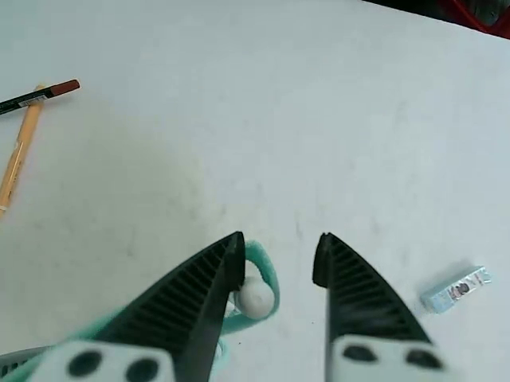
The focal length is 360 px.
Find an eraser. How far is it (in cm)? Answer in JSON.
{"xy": [454, 289], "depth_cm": 32.4}
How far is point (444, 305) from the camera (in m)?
0.320
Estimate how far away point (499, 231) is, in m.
0.346
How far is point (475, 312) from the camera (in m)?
0.328
